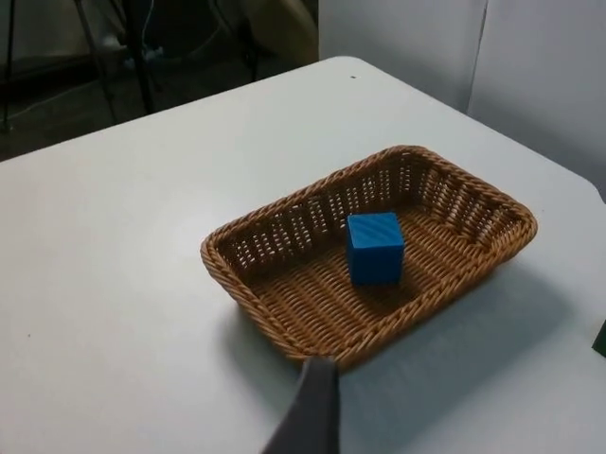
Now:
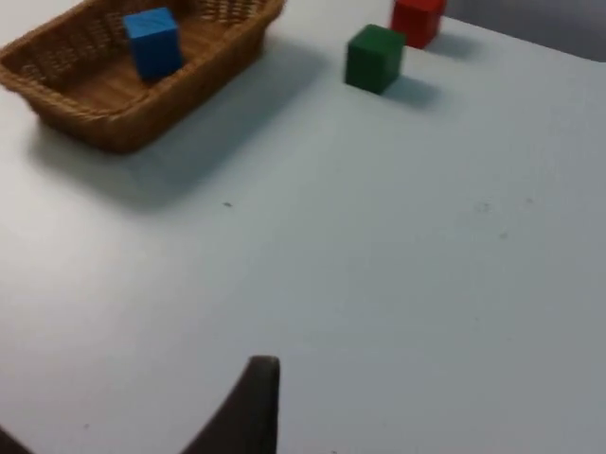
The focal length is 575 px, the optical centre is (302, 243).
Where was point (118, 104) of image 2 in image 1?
[320, 309]
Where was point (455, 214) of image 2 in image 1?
out of view
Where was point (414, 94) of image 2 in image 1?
out of view
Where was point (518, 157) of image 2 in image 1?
out of view
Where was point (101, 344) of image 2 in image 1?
out of view
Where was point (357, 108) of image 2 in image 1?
out of view
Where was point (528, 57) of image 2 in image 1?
out of view
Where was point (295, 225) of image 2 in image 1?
out of view
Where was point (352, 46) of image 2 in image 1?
out of view
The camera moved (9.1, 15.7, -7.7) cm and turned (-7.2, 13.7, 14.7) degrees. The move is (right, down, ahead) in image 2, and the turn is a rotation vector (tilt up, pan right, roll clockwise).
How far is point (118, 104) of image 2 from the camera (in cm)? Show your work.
In image 1: (320, 309)
Lens distortion: small
Without the rotation = (320, 309) rotated by (7.2, -13.7, -14.7) degrees = (190, 248)
Parallax in y = 248 - 104 = 144 px
Pixels from centre = 248 - 243 = 5 px
Depth = (focal length * move down - pixels from centre * move ahead) / parallax = (575 * 15.7 - 5 * (-7.7)) / 144 = (9027.5 - (-38.5)) / 144 = 9066 / 144 = 63.0 cm
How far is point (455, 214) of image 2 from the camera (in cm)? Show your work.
In image 1: out of view, so can't triangulate
Depth by eye ~ 52.8 cm
